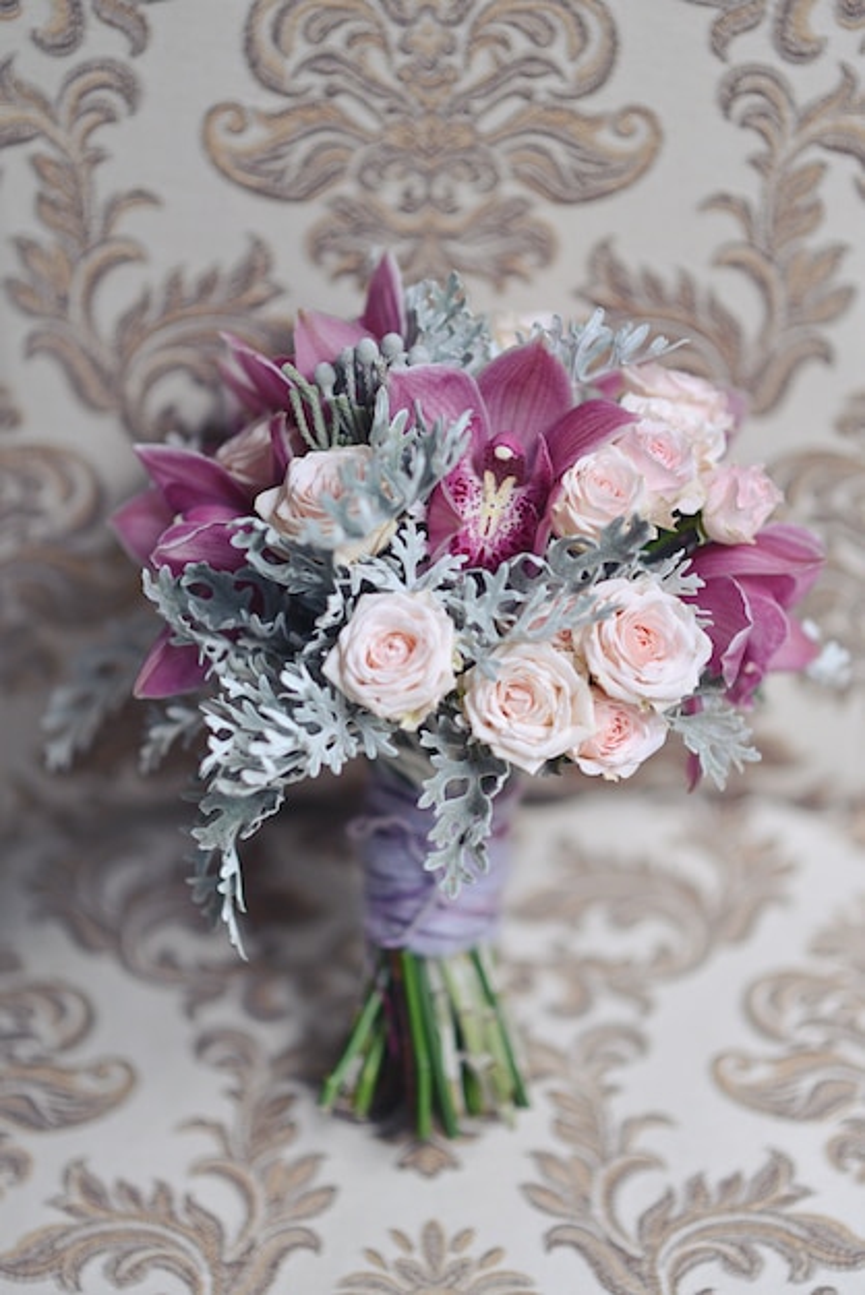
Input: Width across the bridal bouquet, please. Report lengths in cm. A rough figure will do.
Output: Roughly 29cm
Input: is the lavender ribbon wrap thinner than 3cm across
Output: No
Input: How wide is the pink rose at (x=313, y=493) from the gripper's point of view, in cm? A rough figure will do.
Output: Roughly 4cm
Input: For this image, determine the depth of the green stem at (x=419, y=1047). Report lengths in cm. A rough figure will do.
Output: Roughly 86cm
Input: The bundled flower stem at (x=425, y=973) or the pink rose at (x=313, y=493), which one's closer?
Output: The pink rose
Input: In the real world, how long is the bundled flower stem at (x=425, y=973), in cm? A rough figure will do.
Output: Roughly 16cm
